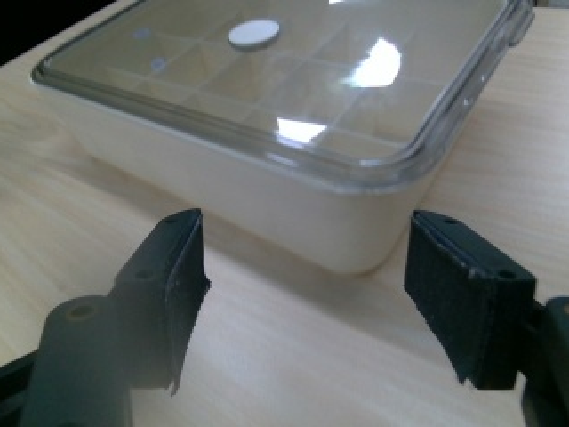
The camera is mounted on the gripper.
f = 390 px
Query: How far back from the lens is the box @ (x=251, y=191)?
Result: Around 0.200 m.
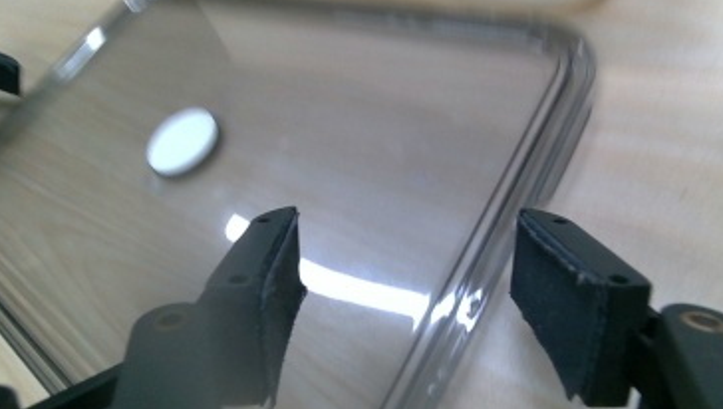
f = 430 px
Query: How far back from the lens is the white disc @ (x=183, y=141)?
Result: Around 0.202 m.
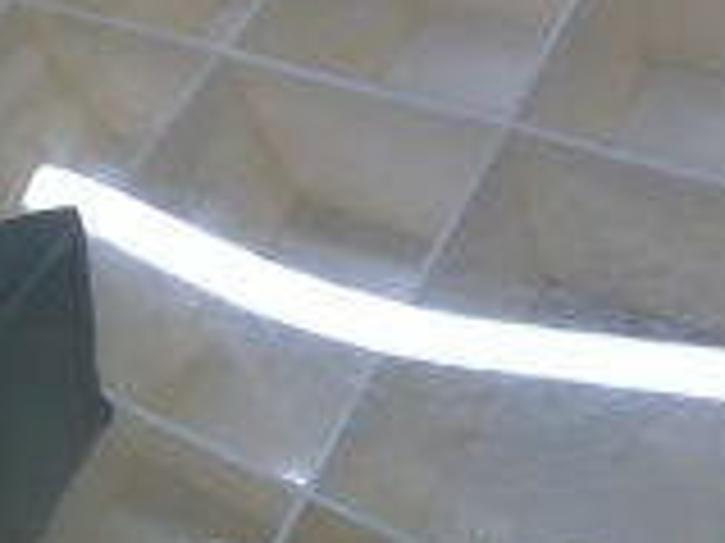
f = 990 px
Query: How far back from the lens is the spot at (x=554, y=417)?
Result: Around 0.179 m.
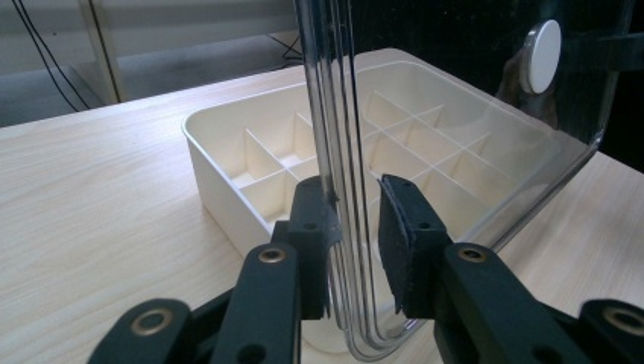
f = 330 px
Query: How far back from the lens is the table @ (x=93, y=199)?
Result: Around 0.271 m.
